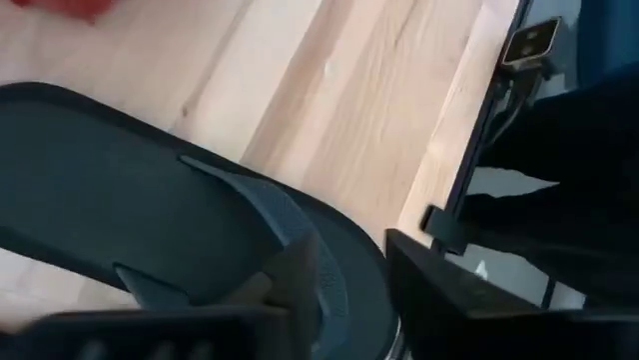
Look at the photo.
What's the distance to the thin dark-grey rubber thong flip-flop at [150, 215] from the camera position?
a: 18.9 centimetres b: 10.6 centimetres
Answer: a
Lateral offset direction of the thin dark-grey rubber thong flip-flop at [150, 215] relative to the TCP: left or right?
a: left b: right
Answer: a
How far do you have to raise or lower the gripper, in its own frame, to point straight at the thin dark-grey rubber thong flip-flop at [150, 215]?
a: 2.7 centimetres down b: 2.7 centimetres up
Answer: a
